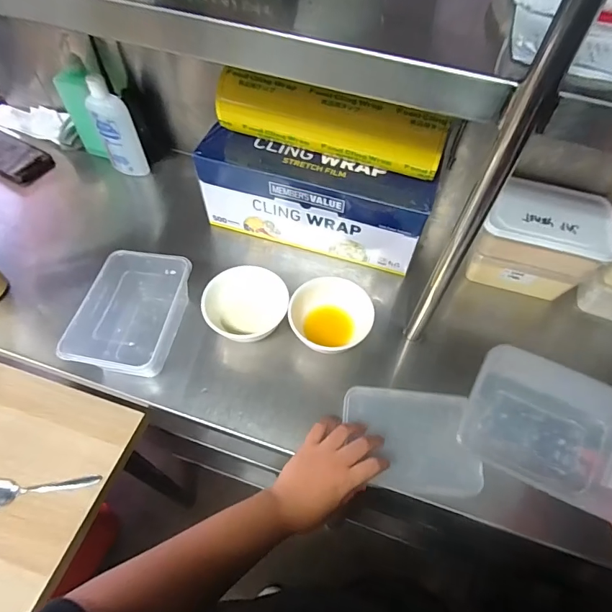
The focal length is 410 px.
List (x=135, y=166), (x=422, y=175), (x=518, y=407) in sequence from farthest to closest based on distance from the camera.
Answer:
(x=135, y=166), (x=422, y=175), (x=518, y=407)

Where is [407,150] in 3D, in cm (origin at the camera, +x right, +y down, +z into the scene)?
(13.3, -20.1, 53.3)

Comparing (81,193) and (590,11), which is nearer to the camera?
(590,11)

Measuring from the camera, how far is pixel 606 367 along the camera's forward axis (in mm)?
689

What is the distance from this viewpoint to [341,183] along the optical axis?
587 millimetres

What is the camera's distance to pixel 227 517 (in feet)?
1.385

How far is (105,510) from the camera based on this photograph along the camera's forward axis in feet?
3.826

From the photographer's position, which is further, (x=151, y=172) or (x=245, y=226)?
(x=151, y=172)

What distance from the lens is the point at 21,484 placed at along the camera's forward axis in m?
0.654

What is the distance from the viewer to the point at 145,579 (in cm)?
35.4

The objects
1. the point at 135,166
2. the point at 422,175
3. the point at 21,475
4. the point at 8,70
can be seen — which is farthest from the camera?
the point at 8,70

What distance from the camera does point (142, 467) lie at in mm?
1261

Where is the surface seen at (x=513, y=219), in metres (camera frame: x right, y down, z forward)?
(0.293, -0.119, 0.567)

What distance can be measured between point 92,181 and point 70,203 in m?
0.060

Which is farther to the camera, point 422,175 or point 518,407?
point 422,175

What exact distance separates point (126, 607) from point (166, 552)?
2.17 inches

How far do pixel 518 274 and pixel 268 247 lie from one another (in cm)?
39.8

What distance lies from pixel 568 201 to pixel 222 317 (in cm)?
52.9

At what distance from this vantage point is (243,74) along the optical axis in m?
0.547

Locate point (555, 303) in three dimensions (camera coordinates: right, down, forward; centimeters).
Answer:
(40.4, -0.3, 64.5)

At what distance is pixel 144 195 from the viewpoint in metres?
0.865

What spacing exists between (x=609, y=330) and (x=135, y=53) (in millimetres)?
912

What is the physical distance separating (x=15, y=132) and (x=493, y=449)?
1029 millimetres
